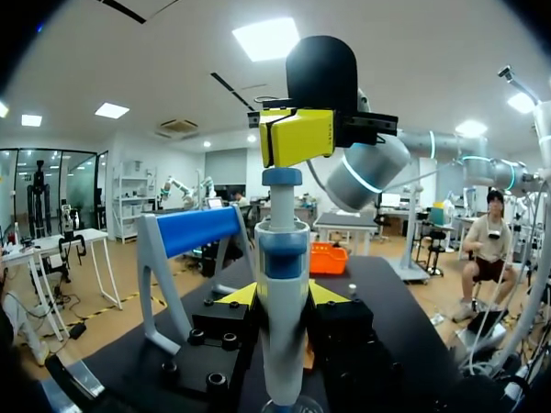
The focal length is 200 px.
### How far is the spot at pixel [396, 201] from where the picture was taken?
approx. 4763 mm

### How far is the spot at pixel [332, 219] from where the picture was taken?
approx. 2296 mm

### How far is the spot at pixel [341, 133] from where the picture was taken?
approx. 151 mm

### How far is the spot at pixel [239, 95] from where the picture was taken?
approx. 2725 mm

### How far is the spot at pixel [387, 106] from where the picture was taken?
approx. 2679 mm

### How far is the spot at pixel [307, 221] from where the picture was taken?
approx. 4167 mm

